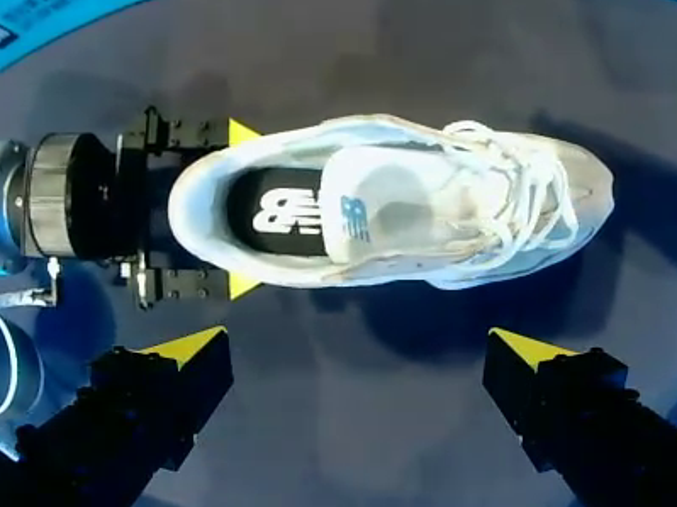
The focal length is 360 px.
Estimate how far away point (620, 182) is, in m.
0.263
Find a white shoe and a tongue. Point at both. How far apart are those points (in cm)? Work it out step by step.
White shoe: at (357, 199), depth: about 18.9 cm
Tongue: at (391, 202), depth: about 19.1 cm
Offset in the image plane: about 1.8 cm
Depth offset = 19.1 - 18.9 = 0.2 cm
Distance = sqrt(offset in the image plane^2 + depth offset^2) = sqrt(1.8^2 + 0.2^2) = 1.8 cm
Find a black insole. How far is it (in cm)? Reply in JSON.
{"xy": [274, 216], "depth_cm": 22.9}
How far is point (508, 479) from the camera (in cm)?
25.4
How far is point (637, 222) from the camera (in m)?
0.261
